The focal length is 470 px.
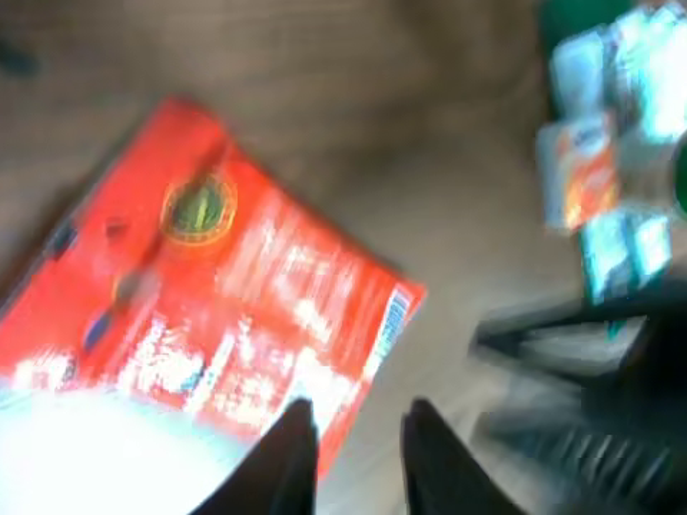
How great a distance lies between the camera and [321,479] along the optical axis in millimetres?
252

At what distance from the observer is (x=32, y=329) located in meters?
0.153

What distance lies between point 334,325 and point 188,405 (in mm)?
69

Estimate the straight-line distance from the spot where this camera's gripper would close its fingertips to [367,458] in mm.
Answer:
194

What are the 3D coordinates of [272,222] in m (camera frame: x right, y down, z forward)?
(-0.029, -0.014, 0.191)

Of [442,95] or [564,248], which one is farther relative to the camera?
[564,248]

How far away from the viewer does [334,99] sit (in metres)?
0.234

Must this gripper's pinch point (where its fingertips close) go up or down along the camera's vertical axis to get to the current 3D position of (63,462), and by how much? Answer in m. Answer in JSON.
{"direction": "down", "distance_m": 0.045}

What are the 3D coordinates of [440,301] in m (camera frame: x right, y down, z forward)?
(0.061, 0.028, 0.294)

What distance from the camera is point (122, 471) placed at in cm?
19.1

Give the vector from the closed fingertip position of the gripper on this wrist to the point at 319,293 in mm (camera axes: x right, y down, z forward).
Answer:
(-12, -18, 111)

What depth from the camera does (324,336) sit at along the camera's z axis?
0.209 meters

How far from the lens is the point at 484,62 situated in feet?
0.975

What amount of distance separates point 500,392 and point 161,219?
0.276 m

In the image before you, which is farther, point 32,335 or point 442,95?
point 442,95

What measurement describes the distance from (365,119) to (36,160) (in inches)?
5.90

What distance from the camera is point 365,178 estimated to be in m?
0.249

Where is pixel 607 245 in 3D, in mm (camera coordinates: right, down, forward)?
(231, -11, 398)

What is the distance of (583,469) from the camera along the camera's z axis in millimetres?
140

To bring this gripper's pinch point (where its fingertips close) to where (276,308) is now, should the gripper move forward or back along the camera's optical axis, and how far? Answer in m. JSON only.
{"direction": "forward", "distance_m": 0.098}

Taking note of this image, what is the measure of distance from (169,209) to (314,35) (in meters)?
0.114

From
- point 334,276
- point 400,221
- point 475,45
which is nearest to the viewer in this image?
point 334,276

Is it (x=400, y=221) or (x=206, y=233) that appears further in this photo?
(x=400, y=221)

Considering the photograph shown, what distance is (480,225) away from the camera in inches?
12.19

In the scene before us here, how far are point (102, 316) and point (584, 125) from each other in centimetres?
32.2

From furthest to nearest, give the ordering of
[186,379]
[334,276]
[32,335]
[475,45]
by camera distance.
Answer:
1. [475,45]
2. [334,276]
3. [186,379]
4. [32,335]

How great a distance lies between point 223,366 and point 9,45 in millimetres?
134
